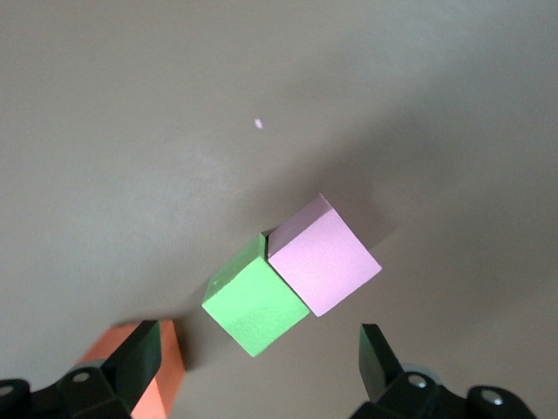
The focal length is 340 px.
Hey, is the pink block located at 316,253 within 40 mm of your fingertips right now?
=> Nope
